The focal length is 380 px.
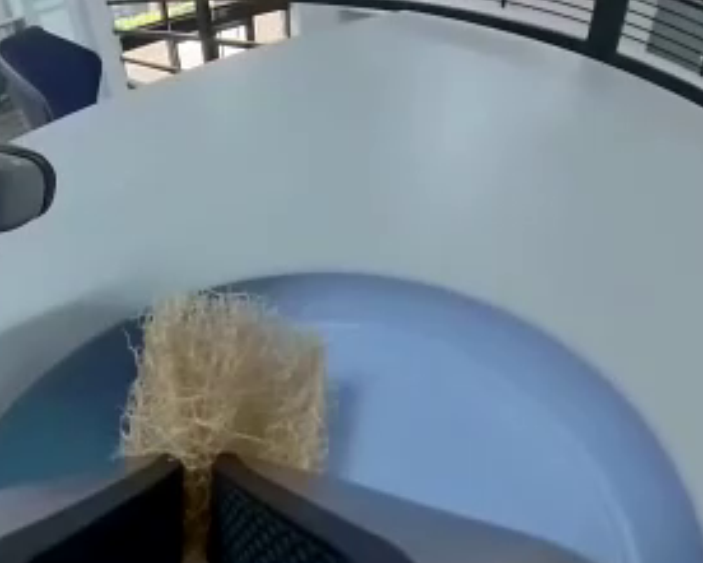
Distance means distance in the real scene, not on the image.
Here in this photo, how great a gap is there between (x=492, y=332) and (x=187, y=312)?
123 mm

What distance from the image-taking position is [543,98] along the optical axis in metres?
0.450

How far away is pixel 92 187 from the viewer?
0.251m

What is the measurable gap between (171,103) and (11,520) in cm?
42.9

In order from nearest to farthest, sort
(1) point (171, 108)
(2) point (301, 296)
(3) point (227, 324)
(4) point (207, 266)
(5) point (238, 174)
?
(3) point (227, 324)
(2) point (301, 296)
(4) point (207, 266)
(5) point (238, 174)
(1) point (171, 108)

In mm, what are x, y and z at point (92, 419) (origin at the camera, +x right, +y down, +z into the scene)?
(-92, 54, 116)

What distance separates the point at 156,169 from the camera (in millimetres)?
273

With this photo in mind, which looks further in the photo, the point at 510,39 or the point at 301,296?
the point at 510,39

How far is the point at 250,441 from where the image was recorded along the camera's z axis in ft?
0.356

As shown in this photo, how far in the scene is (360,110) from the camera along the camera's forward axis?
0.370m

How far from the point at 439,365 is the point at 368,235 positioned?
102 millimetres

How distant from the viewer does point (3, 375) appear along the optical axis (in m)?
0.137

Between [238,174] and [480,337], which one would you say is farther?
[238,174]

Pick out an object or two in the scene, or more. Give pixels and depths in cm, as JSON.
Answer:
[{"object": "blue plate", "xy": [513, 413], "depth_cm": 15.2}]

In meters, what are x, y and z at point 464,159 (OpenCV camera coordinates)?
(0.094, -0.096, 0.317)

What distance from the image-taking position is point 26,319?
161 millimetres

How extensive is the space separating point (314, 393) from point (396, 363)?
47 millimetres

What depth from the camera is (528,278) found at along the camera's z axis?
23.0 cm
